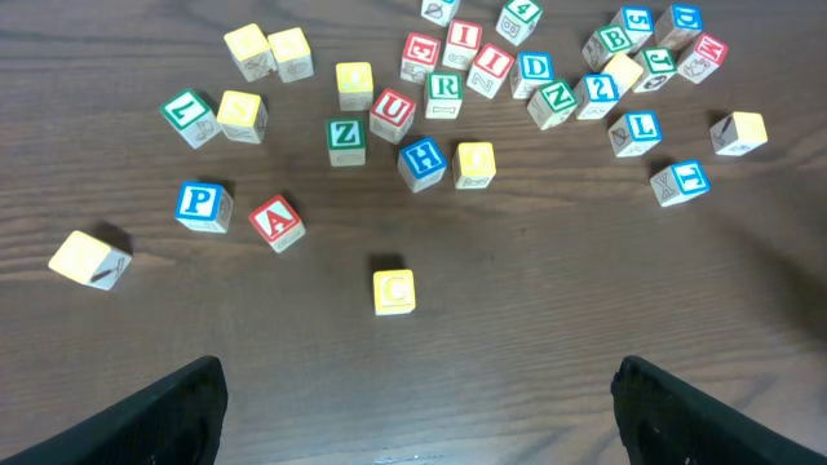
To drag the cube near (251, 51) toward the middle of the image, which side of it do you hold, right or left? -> Right
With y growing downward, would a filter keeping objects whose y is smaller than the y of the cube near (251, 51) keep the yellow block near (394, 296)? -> No
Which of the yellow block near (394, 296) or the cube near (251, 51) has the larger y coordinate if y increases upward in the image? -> The cube
